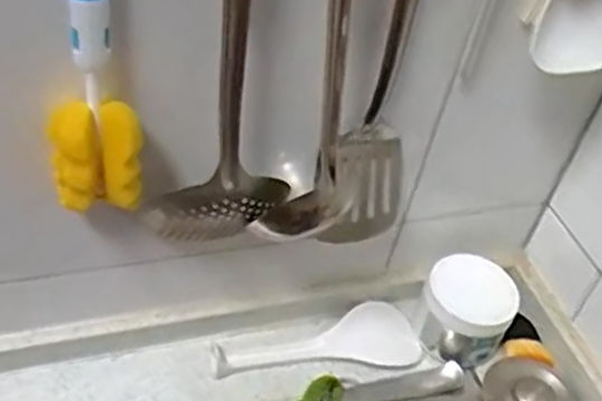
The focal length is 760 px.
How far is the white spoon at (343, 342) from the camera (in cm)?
69.6
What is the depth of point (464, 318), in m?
0.662
